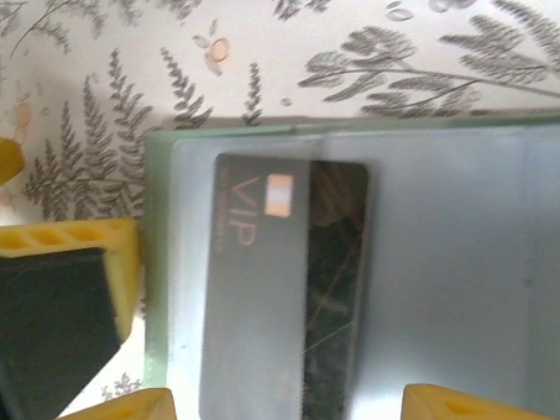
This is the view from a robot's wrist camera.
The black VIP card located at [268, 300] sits 0.148 m from the camera.
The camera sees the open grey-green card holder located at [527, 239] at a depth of 0.108 m.
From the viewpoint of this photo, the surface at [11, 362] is 0.122 m away.
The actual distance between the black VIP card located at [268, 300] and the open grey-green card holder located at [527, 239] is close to 0.075 m.
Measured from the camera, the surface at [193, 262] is 0.166 m away.
